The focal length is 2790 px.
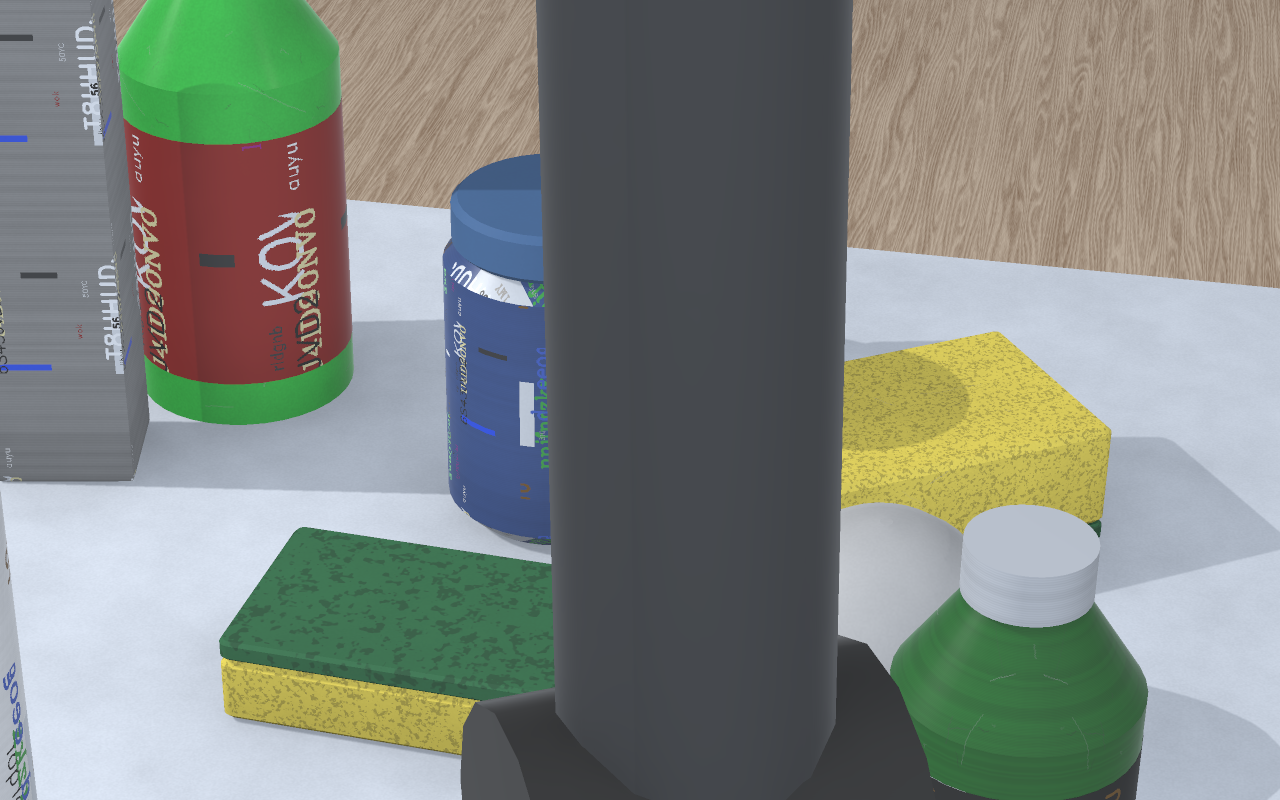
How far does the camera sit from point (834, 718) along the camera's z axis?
0.448 meters

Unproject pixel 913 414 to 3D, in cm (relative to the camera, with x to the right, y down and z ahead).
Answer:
(8.2, 0.4, 83.1)

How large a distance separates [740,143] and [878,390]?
461 mm

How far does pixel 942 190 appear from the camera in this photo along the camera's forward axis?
8.275ft

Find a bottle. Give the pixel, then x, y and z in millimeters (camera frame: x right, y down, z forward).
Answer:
[1025, 670], at (84, 59, 608)

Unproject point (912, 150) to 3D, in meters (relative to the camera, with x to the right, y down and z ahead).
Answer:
(0.254, -0.233, 2.598)

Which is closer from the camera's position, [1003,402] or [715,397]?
[715,397]

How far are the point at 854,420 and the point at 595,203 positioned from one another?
0.438 m

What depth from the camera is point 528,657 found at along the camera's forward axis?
29.21 inches

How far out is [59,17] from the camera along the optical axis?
792 mm

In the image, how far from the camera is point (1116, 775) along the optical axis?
619 mm

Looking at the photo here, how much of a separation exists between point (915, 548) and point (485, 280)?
159 millimetres

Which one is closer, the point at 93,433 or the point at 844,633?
the point at 844,633

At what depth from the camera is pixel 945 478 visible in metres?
0.807

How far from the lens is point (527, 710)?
17.65 inches

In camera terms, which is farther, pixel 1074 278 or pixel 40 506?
pixel 1074 278

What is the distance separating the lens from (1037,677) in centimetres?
60.8

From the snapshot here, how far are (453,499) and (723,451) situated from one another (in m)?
0.447
